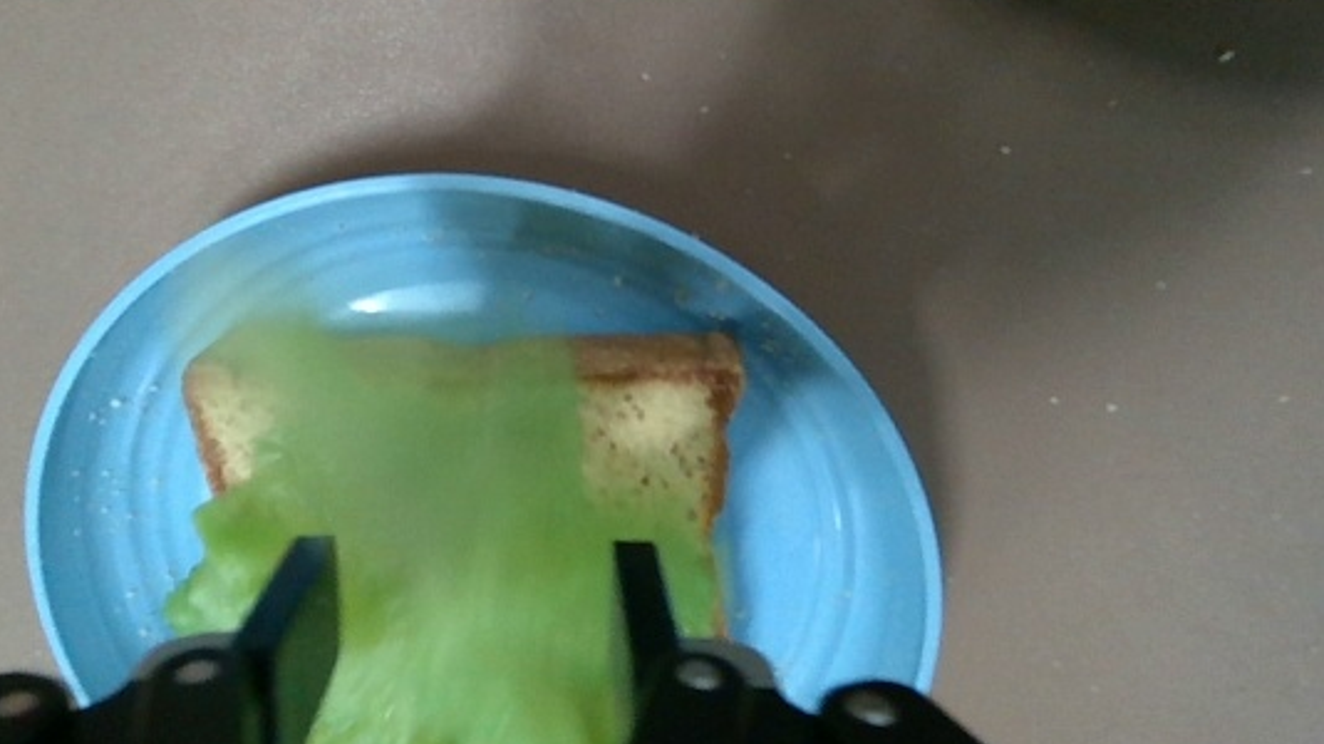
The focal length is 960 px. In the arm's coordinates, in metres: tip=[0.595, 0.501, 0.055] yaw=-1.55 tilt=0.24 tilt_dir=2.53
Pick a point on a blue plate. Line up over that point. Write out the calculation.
Blue plate: pixel (117, 442)
Going straight down, the gripper lands at: (499, 522)
Gap right in the picture: about -0.091 m
Gap up in the picture: about 0.000 m
Picture right, in the arm's axes = (cos(yaw), sin(yaw)) = (cos(-1.55), sin(-1.55)) = (0.021, -1.000)
Picture up, in the arm's axes = (-sin(yaw), cos(yaw)) = (1.000, 0.021)
Move = gap right * picture right + gap up * picture up = -0.091 * (0.021, -1.000) + 0.000 * (1.000, 0.021) = (-0.002, 0.091) m
Goal = tip + move = (0.595, 0.501) + (-0.002, 0.091) = (0.593, 0.592) m
Length of the move = sqrt((-0.002)^2 + 0.091^2) = 0.091 m
Lined up before the move (within 0.02 m)? 0.091 >= 0.02, so no
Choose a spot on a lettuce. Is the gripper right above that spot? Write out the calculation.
Lettuce: pixel (450, 539)
Going straight down, the gripper lands at: (499, 522)
Gap right in the picture: about -0.009 m
Gap up in the picture: about -0.003 m
Picture right, in the arm's axes = (cos(yaw), sin(yaw)) = (cos(-1.55), sin(-1.55)) = (0.021, -1.000)
Picture up, in the arm's axes = (-sin(yaw), cos(yaw)) = (1.000, 0.021)
Move = gap right * picture right + gap up * picture up = -0.009 * (0.021, -1.000) + (-0.003) * (1.000, 0.021) = (-0.003, 0.009) m
Goal = tip + move = (0.595, 0.501) + (-0.003, 0.009) = (0.592, 0.510) m
Length of the move = sqrt((-0.003)^2 + 0.009^2) = 0.009 m
Lined up (within 0.02 m)? 0.009 < 0.02, so yes
